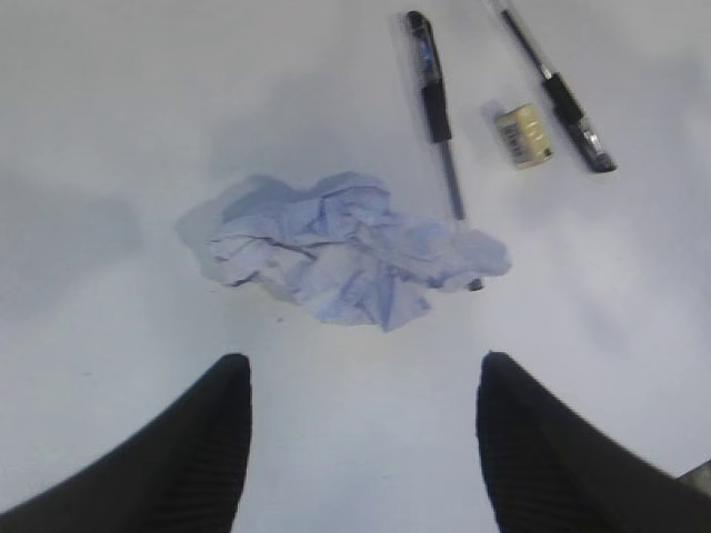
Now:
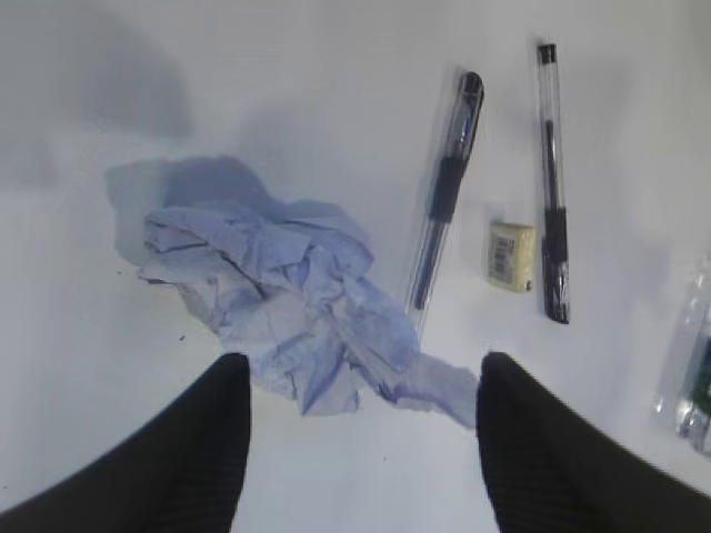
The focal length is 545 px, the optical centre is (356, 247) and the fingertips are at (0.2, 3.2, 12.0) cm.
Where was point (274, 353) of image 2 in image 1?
[341, 295]
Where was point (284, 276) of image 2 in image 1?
[312, 233]
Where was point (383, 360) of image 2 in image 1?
[415, 257]
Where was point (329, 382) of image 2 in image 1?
[392, 297]
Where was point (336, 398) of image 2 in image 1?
[403, 307]
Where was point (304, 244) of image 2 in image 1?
[316, 204]
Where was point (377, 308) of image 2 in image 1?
[393, 222]
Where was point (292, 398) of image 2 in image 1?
[372, 322]
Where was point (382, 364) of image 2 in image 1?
[416, 262]
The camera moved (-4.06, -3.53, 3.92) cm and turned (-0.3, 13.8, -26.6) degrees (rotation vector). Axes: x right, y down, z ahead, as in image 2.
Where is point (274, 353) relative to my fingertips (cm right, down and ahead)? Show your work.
In image 1: (341, 295)
Lens distortion: small
Corrected for the turn = (341, 295) rotated by (0.3, -13.8, 26.6) degrees = (191, 251)
Shift in y = 251 - 353 = -102 px
Pixels from centre = 251 - 247 = 4 px
Depth = (focal length * move down - pixels from centre * move ahead) / shift = (545 * (-3.53) - 4 * 3.92) / (-102) = (-1923.85 - 15.68) / (-102) = -1939.53 / (-102) = 19.0 cm
Right of the camera = (x - centre x) * depth / focal length = (274 - 356) * 19.0 / 545 = -2.9 cm
Down from the camera = (y - centre y) * depth / focal length = (353 - 247) * 19.0 / 545 = 3.7 cm
From the fingertips = (right, down, depth) - fingertips = (-2.9, 3.7, 19.0) - (0.2, 3.2, 12.0) = (-3.1, 0.5, 7.0) cm
Between the fingers? no
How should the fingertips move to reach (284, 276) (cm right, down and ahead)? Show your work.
In image 1: (312, 233)
Lens distortion: small
Corrected for the turn = (312, 233) rotated by (0.3, -13.8, 26.6) degrees = (192, 179)
Shift in y = 179 - 276 = -97 px
Pixels from centre = 179 - 247 = -68 px
Depth = (focal length * move down - pixels from centre * move ahead) / shift = (545 * (-3.53) - (-68) * 3.92) / (-97) = (-1923.85 - (-266.56)) / (-97) = -1657.29 / (-97) = 17.1 cm
Right of the camera = (x - centre x) * depth / focal length = (284 - 356) * 17.1 / 545 = -2.3 cm
Down from the camera = (y - centre y) * depth / focal length = (276 - 247) * 17.1 / 545 = 0.9 cm
From the fingertips = (right, down, depth) - fingertips = (-2.3, 0.9, 17.1) - (0.2, 3.2, 12.0) = (-2.5, -2.3, 5.1) cm
Between the fingers? no
